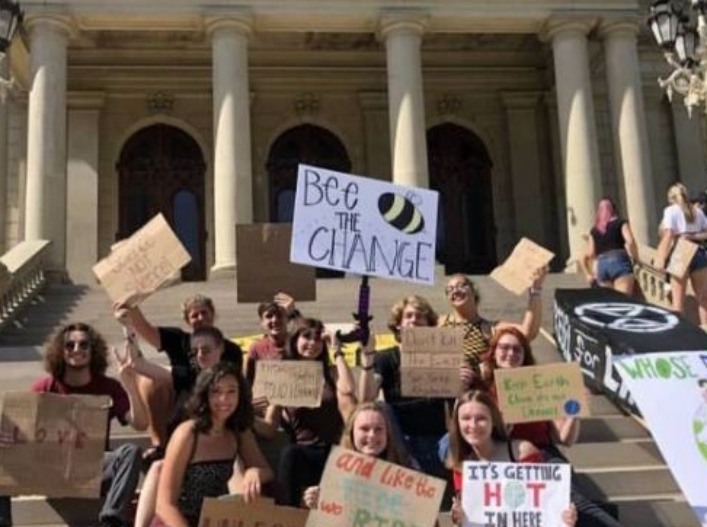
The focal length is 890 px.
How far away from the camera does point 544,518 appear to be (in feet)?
14.9

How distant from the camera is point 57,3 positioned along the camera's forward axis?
17.6 metres

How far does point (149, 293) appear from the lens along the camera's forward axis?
20.1 ft

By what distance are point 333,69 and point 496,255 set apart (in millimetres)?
6101

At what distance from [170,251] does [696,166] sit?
18.9 metres

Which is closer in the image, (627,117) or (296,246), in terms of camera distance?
(296,246)

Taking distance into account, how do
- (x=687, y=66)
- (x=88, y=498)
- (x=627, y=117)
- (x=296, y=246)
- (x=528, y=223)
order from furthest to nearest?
(x=528, y=223)
(x=627, y=117)
(x=687, y=66)
(x=296, y=246)
(x=88, y=498)

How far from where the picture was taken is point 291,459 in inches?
209

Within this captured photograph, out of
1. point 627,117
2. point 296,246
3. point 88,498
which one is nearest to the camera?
point 88,498

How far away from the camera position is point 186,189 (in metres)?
21.9

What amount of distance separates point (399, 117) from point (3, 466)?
43.9 ft

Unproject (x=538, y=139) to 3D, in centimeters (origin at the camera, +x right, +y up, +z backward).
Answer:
(468, 313, -2252)

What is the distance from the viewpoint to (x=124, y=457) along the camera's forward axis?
17.5 ft

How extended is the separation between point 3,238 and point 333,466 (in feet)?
50.1

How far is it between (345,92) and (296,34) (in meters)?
2.44

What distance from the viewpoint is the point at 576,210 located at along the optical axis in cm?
1772

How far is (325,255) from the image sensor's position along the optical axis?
658 centimetres

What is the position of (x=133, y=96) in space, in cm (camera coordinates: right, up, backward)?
(-531, 401, -2174)

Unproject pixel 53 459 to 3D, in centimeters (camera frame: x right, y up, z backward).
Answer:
(-179, -117, -530)

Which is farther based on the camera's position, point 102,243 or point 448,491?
point 102,243

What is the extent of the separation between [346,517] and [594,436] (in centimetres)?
353

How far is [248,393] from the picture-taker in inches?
198

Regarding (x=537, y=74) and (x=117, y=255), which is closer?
(x=117, y=255)
